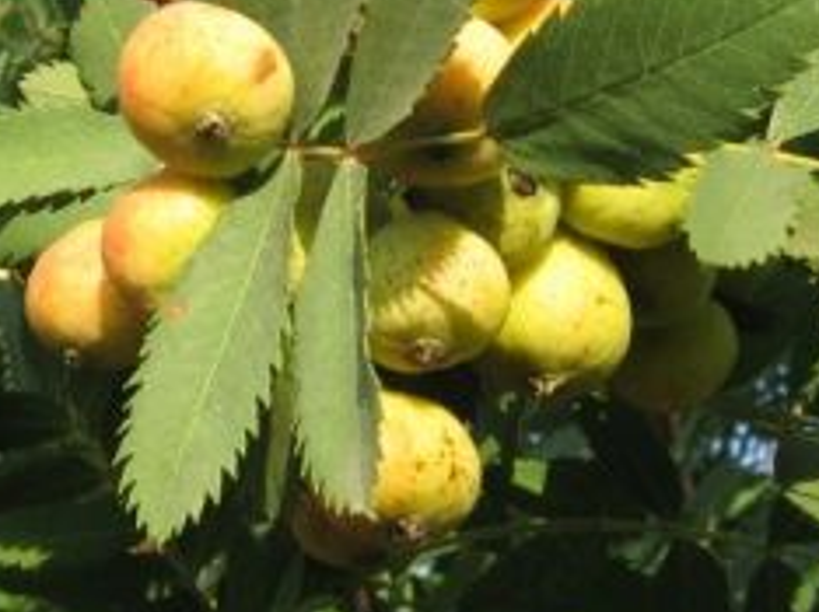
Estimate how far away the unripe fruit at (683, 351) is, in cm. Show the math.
Endpoints: (615, 395), (738, 335)
True size ~ 2.3 cm
Size in pixels = sqrt((738 - 615)**2 + (395 - 335)**2) = 137 px
Focal length ~ 2270 px
Distance = focal length * true size / size in pixels = 2270 * 2.3 / 137 = 38.1 cm
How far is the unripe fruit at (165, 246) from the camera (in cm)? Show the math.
Endpoints: (209, 184), (128, 298)
True size ~ 2.0 cm
Size in pixels = sqrt((209 - 128)**2 + (298 - 184)**2) = 140 px
Distance = focal length * true size / size in pixels = 2270 * 2.0 / 140 = 32.4 cm
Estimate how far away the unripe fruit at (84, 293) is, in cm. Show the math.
Endpoints: (100, 217), (100, 365)
True size ~ 2.4 cm
Size in pixels = 365 - 217 = 148 px
Distance = focal length * true size / size in pixels = 2270 * 2.4 / 148 = 36.8 cm
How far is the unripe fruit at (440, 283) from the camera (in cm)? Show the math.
Endpoints: (430, 212), (430, 373)
True size ~ 2.4 cm
Size in pixels = 373 - 212 = 161 px
Distance = focal length * true size / size in pixels = 2270 * 2.4 / 161 = 33.8 cm
